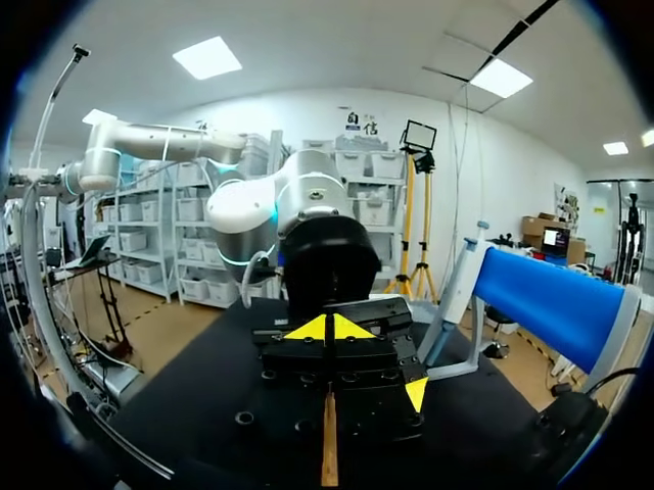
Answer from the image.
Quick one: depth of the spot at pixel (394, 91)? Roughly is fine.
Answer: 2.1 metres
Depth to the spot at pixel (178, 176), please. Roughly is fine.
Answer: 1.8 metres
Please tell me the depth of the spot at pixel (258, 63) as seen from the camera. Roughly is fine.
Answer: 1.6 metres
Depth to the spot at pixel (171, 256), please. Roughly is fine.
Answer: 2.1 metres
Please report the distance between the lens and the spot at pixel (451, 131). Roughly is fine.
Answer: 2.2 metres
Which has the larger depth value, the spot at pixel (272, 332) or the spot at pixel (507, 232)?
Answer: The spot at pixel (507, 232)
